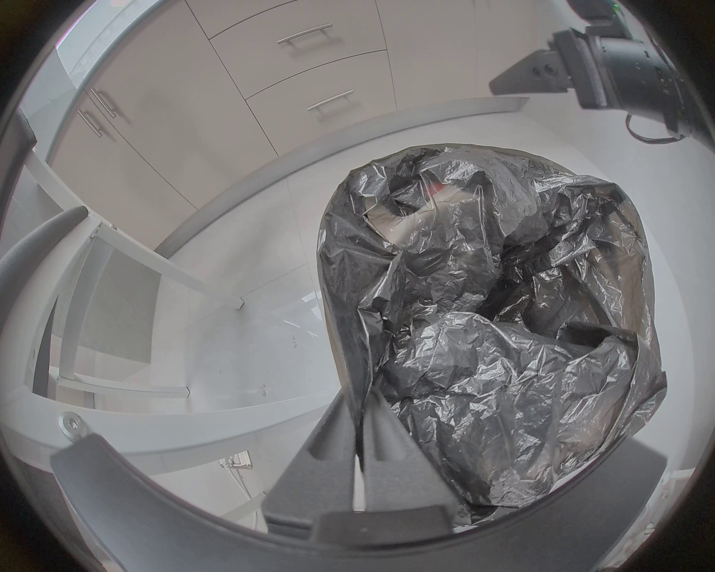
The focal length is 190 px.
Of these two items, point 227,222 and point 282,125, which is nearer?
point 282,125

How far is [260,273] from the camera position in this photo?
508 mm

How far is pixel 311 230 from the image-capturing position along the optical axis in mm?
527

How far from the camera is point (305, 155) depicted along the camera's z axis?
63.8cm

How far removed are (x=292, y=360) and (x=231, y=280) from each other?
336 millimetres

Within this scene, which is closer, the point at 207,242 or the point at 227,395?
the point at 227,395

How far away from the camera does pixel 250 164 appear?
54.2 cm

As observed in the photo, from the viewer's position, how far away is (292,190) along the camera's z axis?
63.3 cm

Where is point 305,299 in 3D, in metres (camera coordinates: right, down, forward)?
(-0.121, 0.030, 0.442)

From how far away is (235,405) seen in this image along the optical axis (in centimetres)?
37.4

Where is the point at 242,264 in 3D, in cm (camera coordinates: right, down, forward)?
(-35.8, -6.8, 54.4)

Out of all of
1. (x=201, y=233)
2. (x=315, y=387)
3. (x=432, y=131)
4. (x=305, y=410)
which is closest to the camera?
(x=305, y=410)

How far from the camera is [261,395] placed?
1.224 ft

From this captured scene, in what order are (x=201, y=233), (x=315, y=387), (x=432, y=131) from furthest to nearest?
1. (x=201, y=233)
2. (x=432, y=131)
3. (x=315, y=387)

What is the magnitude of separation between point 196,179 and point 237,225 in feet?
0.754

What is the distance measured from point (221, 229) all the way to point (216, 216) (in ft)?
0.333

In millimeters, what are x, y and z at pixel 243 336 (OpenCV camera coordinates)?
(-290, 128, 441)

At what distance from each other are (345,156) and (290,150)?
0.207 meters

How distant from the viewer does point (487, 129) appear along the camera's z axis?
0.567 m

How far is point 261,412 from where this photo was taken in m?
0.131

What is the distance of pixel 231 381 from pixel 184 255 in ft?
2.151

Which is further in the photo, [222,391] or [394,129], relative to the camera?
[394,129]

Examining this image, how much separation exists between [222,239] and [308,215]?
1.230 ft
